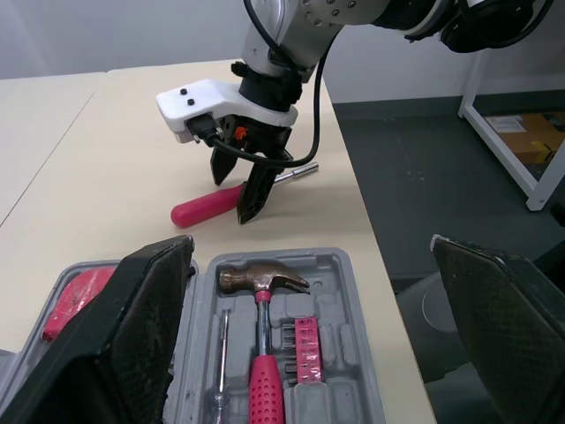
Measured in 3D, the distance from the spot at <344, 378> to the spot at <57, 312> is 8.6 inches.
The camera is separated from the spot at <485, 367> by 3.0 inches.
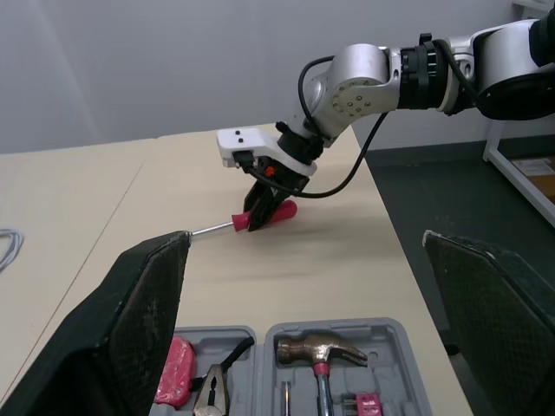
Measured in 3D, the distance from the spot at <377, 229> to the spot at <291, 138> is 5.8 inches.
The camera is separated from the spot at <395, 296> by 12.9 inches.
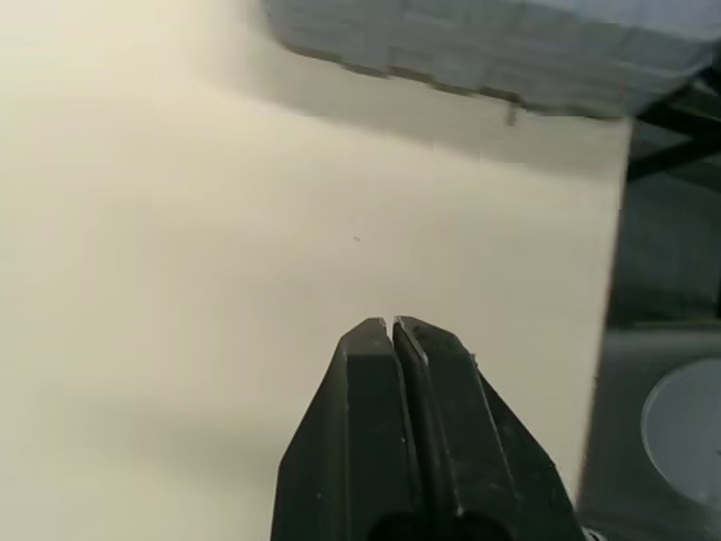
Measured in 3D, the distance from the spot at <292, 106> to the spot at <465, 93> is 1.8 inches.
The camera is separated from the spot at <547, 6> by 4.9 inches.
